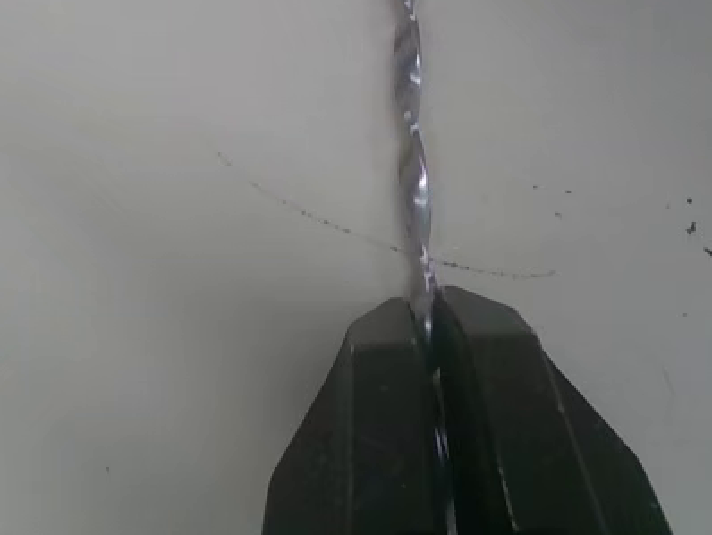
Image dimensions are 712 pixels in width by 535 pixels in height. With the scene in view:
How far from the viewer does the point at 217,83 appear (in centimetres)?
11.4

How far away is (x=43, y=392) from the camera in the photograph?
10.6 cm

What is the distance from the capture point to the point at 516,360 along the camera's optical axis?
7.5cm

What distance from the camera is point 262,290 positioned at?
4.13 inches

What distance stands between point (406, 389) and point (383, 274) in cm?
3.3

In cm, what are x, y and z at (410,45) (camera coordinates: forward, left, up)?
(11.0, -0.9, 3.5)

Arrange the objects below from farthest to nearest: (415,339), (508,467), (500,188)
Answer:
(500,188) > (415,339) > (508,467)

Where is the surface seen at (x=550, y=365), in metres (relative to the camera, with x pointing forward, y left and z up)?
(0.075, -0.021, -0.010)

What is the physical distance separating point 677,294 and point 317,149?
5.7 cm

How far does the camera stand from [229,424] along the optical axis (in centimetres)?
10.1

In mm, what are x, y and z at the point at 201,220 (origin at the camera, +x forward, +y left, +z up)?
(109, 24, 7)

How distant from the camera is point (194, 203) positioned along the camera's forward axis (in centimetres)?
11.0

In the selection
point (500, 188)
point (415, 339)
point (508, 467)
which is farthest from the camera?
point (500, 188)

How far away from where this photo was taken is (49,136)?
11.6 cm

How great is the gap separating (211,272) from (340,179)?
0.079 feet

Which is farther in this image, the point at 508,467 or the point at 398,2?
the point at 398,2

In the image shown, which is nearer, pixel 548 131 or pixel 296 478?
pixel 296 478

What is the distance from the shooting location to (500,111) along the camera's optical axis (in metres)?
0.106

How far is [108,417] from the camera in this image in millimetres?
104

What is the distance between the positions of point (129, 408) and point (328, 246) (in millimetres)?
38

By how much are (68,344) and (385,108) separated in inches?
2.37

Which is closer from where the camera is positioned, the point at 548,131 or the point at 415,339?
the point at 415,339
